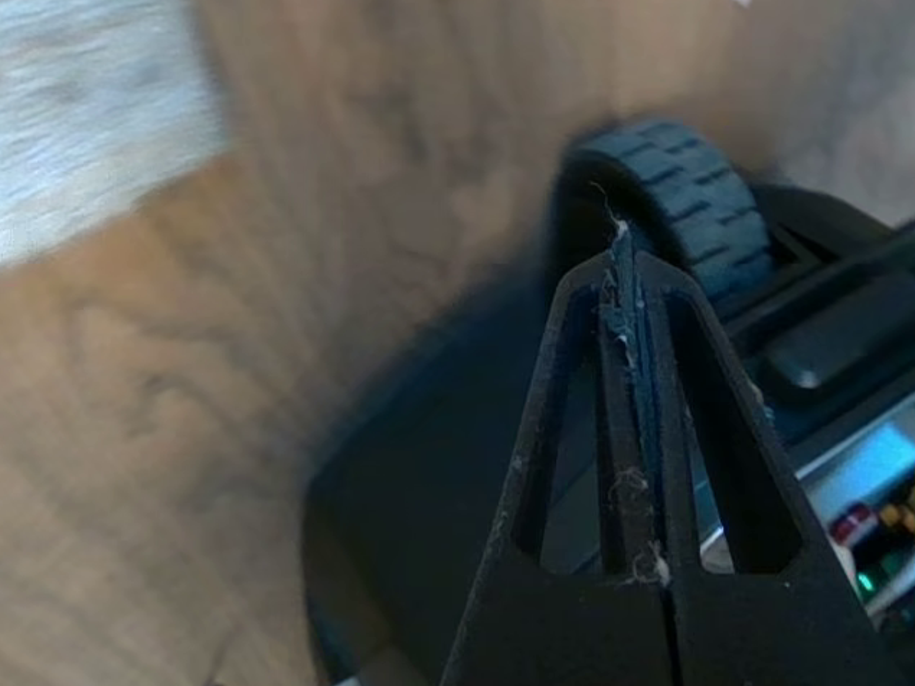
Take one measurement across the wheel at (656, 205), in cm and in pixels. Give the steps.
Real size: about 12.5 cm
Opposite edges: (555, 194), (761, 218)
Size in the image = sqrt((761 - 555)^2 + (218 - 194)^2) = 207 px
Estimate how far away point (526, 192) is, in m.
0.574
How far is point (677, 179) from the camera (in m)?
0.491
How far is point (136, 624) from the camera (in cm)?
62.2
